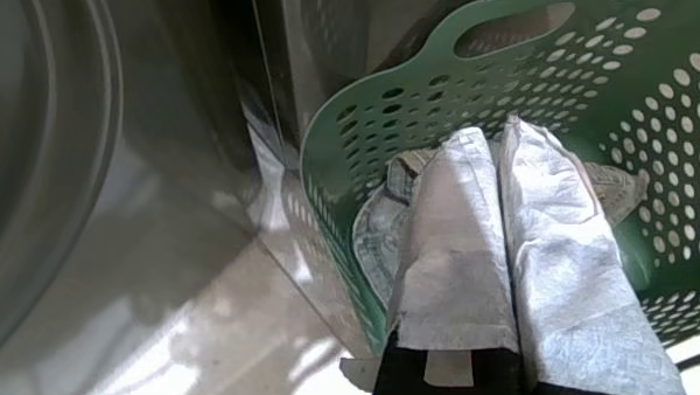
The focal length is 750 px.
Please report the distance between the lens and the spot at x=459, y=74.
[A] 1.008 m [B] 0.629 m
[B] 0.629 m

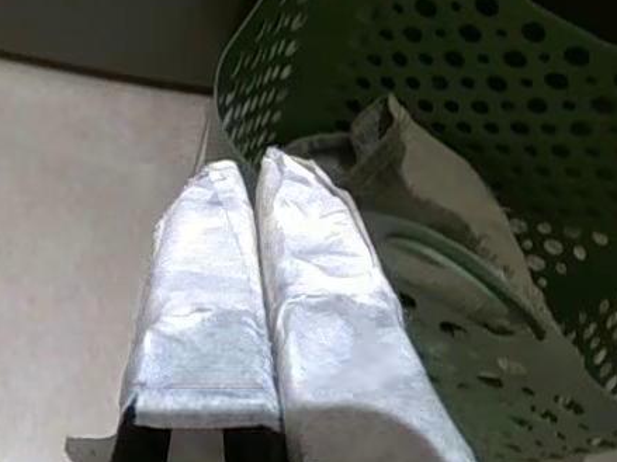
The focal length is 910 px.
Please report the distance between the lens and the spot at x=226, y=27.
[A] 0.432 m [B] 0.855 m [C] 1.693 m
[B] 0.855 m

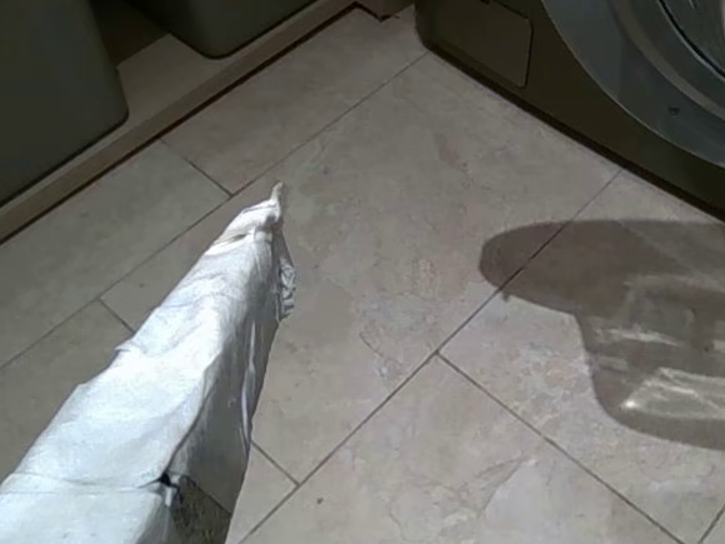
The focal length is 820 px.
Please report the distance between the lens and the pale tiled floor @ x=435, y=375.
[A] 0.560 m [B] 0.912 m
[B] 0.912 m

